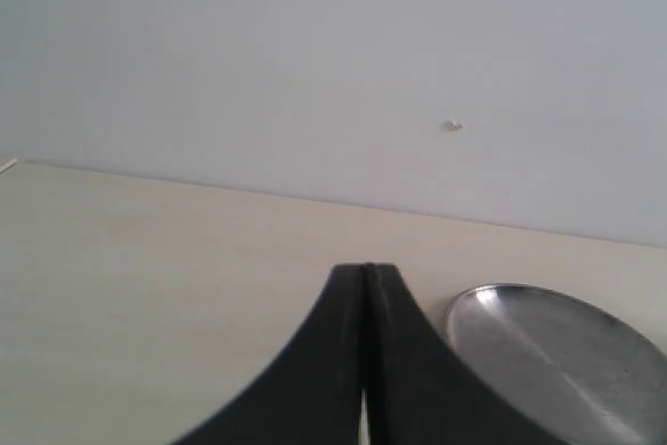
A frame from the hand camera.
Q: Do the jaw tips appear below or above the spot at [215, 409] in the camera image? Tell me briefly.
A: The jaw tips appear above the spot at [215, 409] in the camera image.
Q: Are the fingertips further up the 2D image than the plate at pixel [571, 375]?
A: Yes.
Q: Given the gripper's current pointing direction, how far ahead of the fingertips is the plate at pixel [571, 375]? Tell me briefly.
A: That'd be 10.5 inches.
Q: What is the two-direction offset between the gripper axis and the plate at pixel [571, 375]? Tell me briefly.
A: Slide 6.6 inches to the right and 10.1 inches down.
